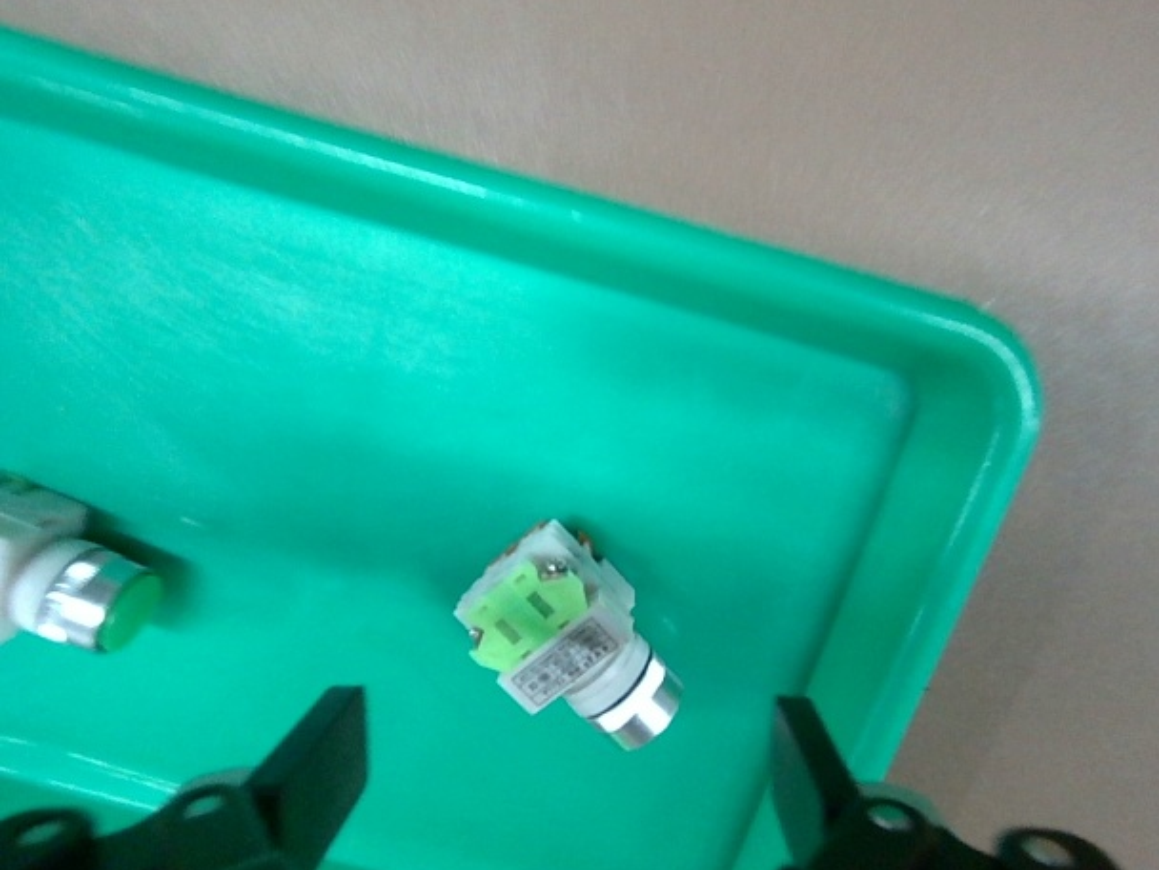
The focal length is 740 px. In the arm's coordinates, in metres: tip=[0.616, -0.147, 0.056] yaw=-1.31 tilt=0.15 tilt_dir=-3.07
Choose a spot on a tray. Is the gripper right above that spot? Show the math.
Tray: pixel (382, 340)
Going straight down, the gripper lands at: (579, 673)
Gap right in the picture: about -0.053 m
Gap up in the picture: about 0.085 m
Picture right, in the arm's axes = (cos(yaw), sin(yaw)) = (cos(-1.31), sin(-1.31)) = (0.258, -0.966)
Picture up, in the arm's axes = (-sin(yaw), cos(yaw)) = (0.966, 0.258)
Move = gap right * picture right + gap up * picture up = -0.053 * (0.258, -0.966) + 0.085 * (0.966, 0.258) = (0.068, 0.073) m
Target = tip + move = (0.616, -0.147) + (0.068, 0.073) = (0.684, -0.074) m
Distance to move = sqrt(0.068^2 + 0.073^2) = 0.100 m
Lined up (within 0.02 m)? 0.100 >= 0.02, so no
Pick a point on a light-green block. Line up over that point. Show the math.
Light-green block: pixel (565, 636)
Going straight down, the gripper lands at: (579, 673)
Gap right in the picture: about -0.003 m
Gap up in the picture: about 0.011 m
Picture right, in the arm's axes = (cos(yaw), sin(yaw)) = (cos(-1.31), sin(-1.31)) = (0.258, -0.966)
Picture up, in the arm's axes = (-sin(yaw), cos(yaw)) = (0.966, 0.258)
Move = gap right * picture right + gap up * picture up = -0.003 * (0.258, -0.966) + 0.011 * (0.966, 0.258) = (0.010, 0.006) m
Target = tip + move = (0.616, -0.147) + (0.010, 0.006) = (0.626, -0.141) m
Distance to move = sqrt(0.010^2 + 0.006^2) = 0.012 m
Lined up to begin with (within 0.02 m)? 0.012 < 0.02, so yes
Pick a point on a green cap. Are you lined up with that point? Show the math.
Green cap: pixel (132, 609)
Going straight down, the gripper lands at: (579, 673)
Gap right in the picture: about -0.131 m
Gap up in the picture: about 0.011 m
Picture right, in the arm's axes = (cos(yaw), sin(yaw)) = (cos(-1.31), sin(-1.31)) = (0.258, -0.966)
Picture up, in the arm's axes = (-sin(yaw), cos(yaw)) = (0.966, 0.258)
Move = gap right * picture right + gap up * picture up = -0.131 * (0.258, -0.966) + 0.011 * (0.966, 0.258) = (-0.023, 0.129) m
Target = tip + move = (0.616, -0.147) + (-0.023, 0.129) = (0.593, -0.018) m
Distance to move = sqrt((-0.023)^2 + 0.129^2) = 0.131 m
Lined up (within 0.02 m)? 0.131 >= 0.02, so no
